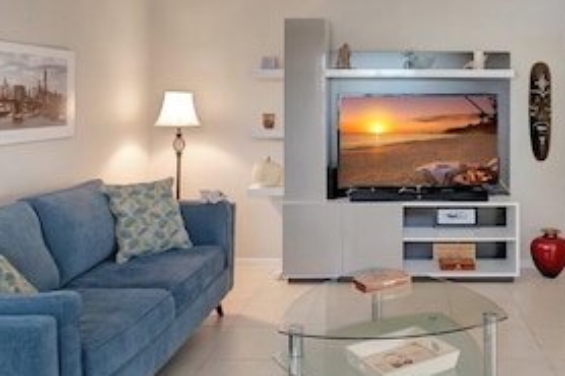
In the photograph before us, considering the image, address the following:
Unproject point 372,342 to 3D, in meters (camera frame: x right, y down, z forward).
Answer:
(0.39, 0.62, 2.58)

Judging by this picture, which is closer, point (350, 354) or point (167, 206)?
point (350, 354)

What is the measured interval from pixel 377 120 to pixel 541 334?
2125 millimetres

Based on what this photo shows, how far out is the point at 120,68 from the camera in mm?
5026

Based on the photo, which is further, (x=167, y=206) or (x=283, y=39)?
(x=283, y=39)

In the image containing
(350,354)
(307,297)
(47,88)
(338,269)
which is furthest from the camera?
(338,269)

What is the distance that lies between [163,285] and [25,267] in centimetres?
63

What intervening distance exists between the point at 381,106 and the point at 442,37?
2.65ft

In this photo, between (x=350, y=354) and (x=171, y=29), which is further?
(x=171, y=29)

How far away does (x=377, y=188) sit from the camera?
5.01 m

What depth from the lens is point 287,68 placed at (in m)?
4.81

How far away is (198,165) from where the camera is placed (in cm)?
552

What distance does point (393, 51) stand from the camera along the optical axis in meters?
4.99

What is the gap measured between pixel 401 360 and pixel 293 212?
2.58 m

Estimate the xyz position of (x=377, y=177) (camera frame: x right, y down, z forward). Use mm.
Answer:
(790, -85, 5012)

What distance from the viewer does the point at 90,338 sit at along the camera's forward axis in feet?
8.88

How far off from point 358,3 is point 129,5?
6.00 feet

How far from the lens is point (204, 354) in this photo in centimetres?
378

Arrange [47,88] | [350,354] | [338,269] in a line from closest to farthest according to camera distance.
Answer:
[350,354] → [47,88] → [338,269]

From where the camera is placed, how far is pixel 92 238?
384 cm

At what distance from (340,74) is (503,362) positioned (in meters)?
2.53

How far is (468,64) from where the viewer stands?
487 centimetres

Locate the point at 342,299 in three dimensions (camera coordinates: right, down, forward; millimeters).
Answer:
(322, 553, 3183)
